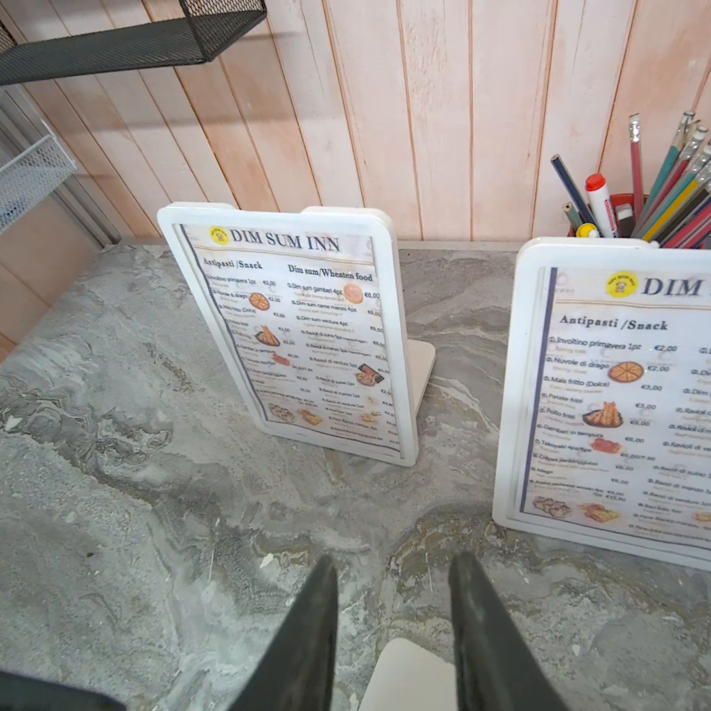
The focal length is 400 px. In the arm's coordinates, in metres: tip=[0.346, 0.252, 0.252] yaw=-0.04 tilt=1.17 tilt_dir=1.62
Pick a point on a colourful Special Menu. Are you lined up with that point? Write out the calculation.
Colourful Special Menu: at (701, 376)
Where the gripper would land, going straight down: (470, 662)
Gap right in the picture ~ 0.140 m
Gap up in the picture ~ 0.102 m
Picture right, in the arm's axes = (cos(yaw), sin(yaw)) = (cos(-0.04), sin(-0.04)) = (0.999, -0.040)
Picture up, in the arm's axes = (-sin(yaw), cos(yaw)) = (0.040, 0.999)
Move = gap right * picture right + gap up * picture up = 0.140 * (0.999, -0.040) + 0.102 * (0.040, 0.999) = (0.144, 0.096) m
Target = tip + move = (0.346, 0.252) + (0.144, 0.096) = (0.490, 0.348) m
Length of the move = sqrt(0.144**2 + 0.096**2) = 0.173 m
Lined up (within 0.02 m)? 0.173 >= 0.02, so no
